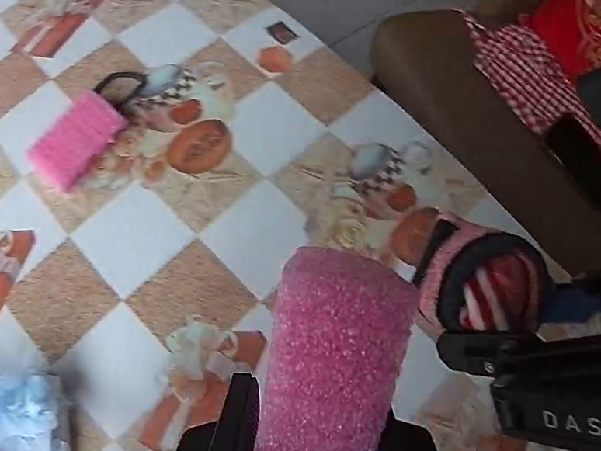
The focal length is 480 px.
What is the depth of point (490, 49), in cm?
56.3
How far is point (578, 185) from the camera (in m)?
0.517
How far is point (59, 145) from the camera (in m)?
0.292
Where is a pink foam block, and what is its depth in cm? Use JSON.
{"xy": [343, 311], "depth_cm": 8.1}
